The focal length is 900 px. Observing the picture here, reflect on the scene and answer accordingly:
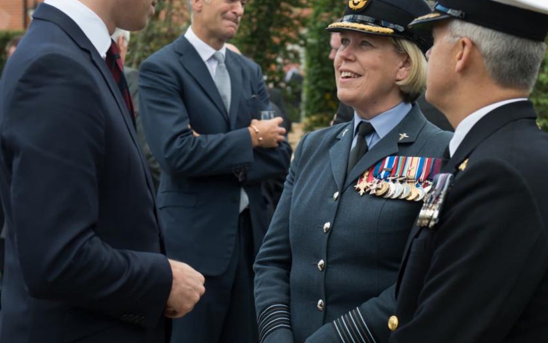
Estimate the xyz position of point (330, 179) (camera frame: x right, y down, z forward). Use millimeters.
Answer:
(188, 25, 2979)

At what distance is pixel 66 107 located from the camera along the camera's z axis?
212 cm

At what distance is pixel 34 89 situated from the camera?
2.12 meters

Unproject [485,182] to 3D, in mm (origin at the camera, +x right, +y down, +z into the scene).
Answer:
(452, 23, 1902)

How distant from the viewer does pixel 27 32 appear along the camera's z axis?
232 centimetres

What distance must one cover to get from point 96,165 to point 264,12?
6.32m

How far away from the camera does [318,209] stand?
292cm

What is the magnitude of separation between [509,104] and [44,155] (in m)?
1.08

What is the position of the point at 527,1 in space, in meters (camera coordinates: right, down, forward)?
(0.56, -0.38, 1.98)

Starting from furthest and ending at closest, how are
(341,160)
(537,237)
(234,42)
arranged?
(234,42) > (341,160) > (537,237)

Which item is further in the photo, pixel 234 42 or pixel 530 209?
pixel 234 42

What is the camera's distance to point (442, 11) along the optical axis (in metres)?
2.14

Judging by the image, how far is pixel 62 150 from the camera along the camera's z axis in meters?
2.10

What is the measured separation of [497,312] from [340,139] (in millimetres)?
1305

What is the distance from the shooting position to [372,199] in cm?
280

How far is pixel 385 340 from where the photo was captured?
8.75 ft

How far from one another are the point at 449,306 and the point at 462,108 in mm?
491

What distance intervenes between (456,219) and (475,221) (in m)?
0.05

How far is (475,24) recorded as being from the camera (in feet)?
6.78

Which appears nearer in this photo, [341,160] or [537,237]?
[537,237]

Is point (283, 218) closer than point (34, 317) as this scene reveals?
No

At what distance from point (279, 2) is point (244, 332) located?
4.69m

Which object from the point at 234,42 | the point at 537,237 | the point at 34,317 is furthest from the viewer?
the point at 234,42
